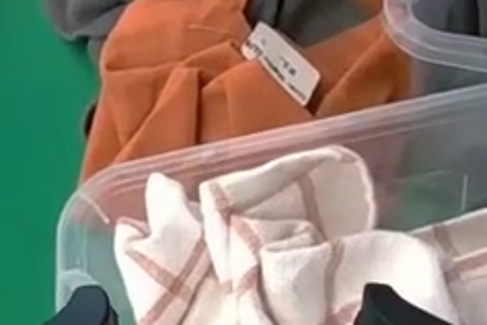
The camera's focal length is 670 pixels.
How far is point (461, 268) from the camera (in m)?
0.324
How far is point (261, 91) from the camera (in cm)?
35.6
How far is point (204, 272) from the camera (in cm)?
28.4
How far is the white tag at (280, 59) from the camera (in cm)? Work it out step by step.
Physical size ~ 5.1 cm
Edge pixels: (251, 34), (316, 91)
Size in the image = sqrt((316 - 251)**2 + (91 - 34)**2) = 86 px
Depth = focal length * physical size / size in the image = 670 * 5.1 / 86 = 39.7 cm
